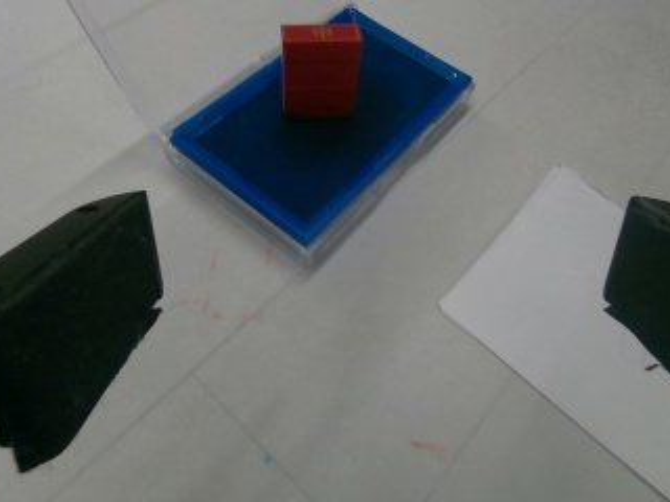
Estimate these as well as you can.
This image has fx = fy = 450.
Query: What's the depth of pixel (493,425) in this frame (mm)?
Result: Somewhere near 167 millimeters.
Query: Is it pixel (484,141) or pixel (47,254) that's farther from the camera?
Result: pixel (484,141)
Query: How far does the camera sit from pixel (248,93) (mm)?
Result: Estimated at 220 millimeters.
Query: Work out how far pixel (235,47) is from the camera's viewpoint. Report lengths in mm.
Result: Somewhere near 257 millimeters.
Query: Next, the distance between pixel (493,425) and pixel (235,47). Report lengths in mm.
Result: That's roughly 232 millimeters.
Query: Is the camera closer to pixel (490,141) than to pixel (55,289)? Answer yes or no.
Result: no
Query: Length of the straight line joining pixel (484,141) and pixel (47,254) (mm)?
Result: The distance is about 216 millimeters.
